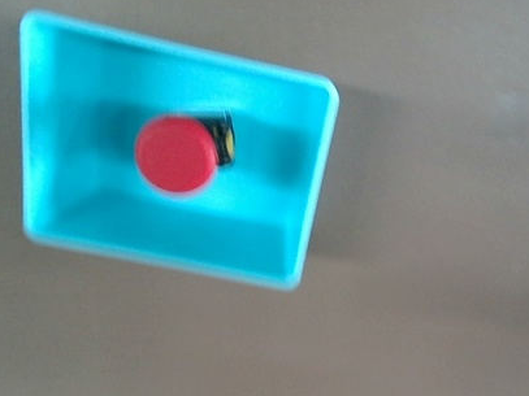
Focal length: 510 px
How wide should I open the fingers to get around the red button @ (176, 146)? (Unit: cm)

3.7cm

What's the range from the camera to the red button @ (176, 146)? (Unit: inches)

9.1in

